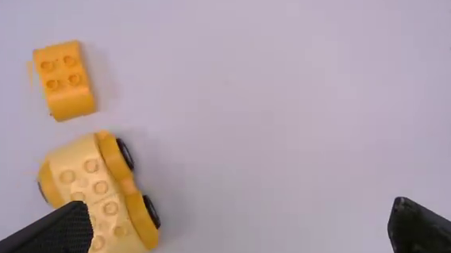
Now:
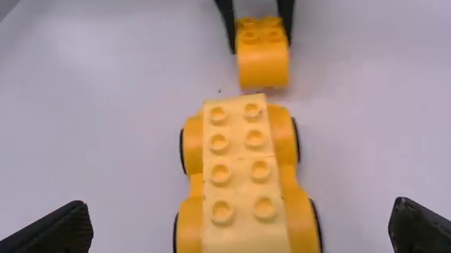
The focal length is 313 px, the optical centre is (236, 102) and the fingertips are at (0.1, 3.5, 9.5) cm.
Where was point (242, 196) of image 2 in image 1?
[105, 229]
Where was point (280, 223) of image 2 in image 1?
[132, 233]
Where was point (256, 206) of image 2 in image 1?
[115, 232]
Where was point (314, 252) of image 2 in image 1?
[154, 234]
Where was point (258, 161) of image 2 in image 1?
[107, 203]
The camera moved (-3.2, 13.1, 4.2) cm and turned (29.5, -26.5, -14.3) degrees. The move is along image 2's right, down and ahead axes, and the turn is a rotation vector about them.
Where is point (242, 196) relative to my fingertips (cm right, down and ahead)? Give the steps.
Match in image 1: (105, 229)
Lens distortion: small
With the camera's turn undone = (105, 229) rotated by (-29.5, 26.5, 14.3) degrees = (181, 421)
Shift in y = 421 − 196 = 225 px
Pixels from centre = 421 − 102 = 319 px
Depth = (focal length × move down − pixels from centre × move ahead) ÷ shift = (313 × 13.1 − 319 × 4.2) ÷ 225 = (4100.3 − 1339.8) ÷ 225 = 2760.5 ÷ 225 = 12.3 cm
Right of the camera = (x − centre x) × depth ÷ focal length = (242 − 236) × 12.3 ÷ 313 = 0.2 cm
Down from the camera = (y − centre y) × depth ÷ focal length = (196 − 102) × 12.3 ÷ 313 = 3.7 cm
Offset = (right, down, depth) − fingertips = (0.2, 3.7, 12.3) − (0.1, 3.5, 9.5) = (0.1, 0.2, 2.8) cm
Between the fingers? no
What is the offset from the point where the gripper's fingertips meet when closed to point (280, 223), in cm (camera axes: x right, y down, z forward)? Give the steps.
Match in image 1: (132, 233)
Lens distortion: small
With the camera's turn undone = (132, 233) rotated by (-29.5, 26.5, 14.3) degrees = (207, 449)
Shift in y = 449 − 223 = 226 px
Pixels from centre = 449 − 102 = 347 px
Depth = (focal length × move down − pixels from centre × move ahead) ÷ shift = (313 × 13.1 − 347 × 4.2) ÷ 226 = (4100.3 − 1457.4) ÷ 226 = 2642.9 ÷ 226 = 11.7 cm
Right of the camera = (x − centre x) × depth ÷ focal length = (280 − 236) × 11.7 ÷ 313 = 1.6 cm
Down from the camera = (y − centre y) × depth ÷ focal length = (223 − 102) × 11.7 ÷ 313 = 4.5 cm
Offset = (right, down, depth) − fingertips = (1.6, 4.5, 11.7) − (0.1, 3.5, 9.5) = (1.5, 1.0, 2.2) cm
Between the fingers? no
